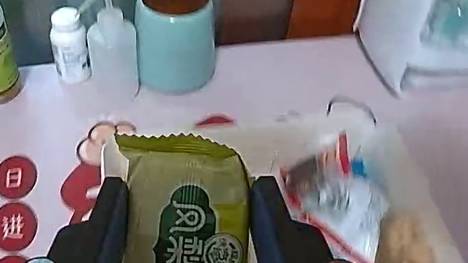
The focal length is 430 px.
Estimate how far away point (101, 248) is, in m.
0.09
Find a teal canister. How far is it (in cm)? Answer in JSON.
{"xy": [175, 40], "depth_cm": 51.9}
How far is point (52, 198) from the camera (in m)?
0.45
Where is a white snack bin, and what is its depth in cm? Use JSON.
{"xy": [407, 166], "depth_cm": 39.4}
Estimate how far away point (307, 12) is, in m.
0.68
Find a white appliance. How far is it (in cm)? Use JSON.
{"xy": [455, 2], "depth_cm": 49.0}
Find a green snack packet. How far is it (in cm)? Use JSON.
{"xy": [189, 244], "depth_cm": 10.5}
